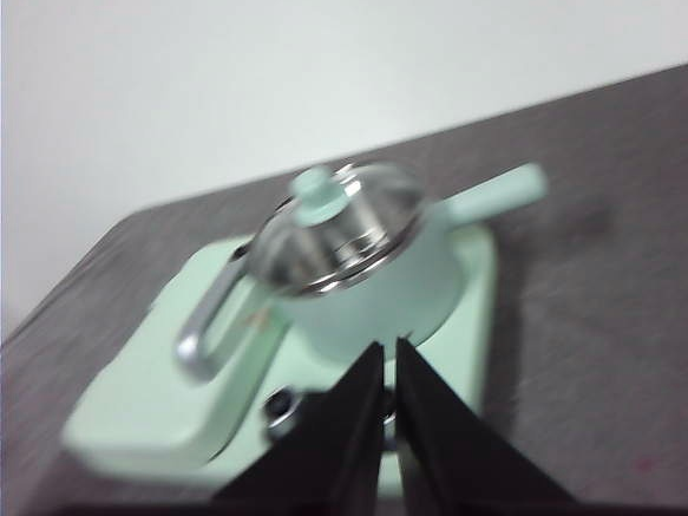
Query: Does the steamer at pixel <372, 292> lie left or right of the jaws?
Result: Confirmed: left.
Query: To get my fingers lined up with the lid knob at pixel <315, 189>, which way and how far do I move sideways?
Result: For the lid knob at pixel <315, 189>: 5.4 cm left.
Query: how far forward must the claw go to be level with the lid knob at pixel <315, 189>
Result: Around 27.8 cm to go.
Query: Project the fingertip-to-steamer at pixel <372, 292> vector onto the approach axis: how long is it?
Result: Approximately 22.5 cm.
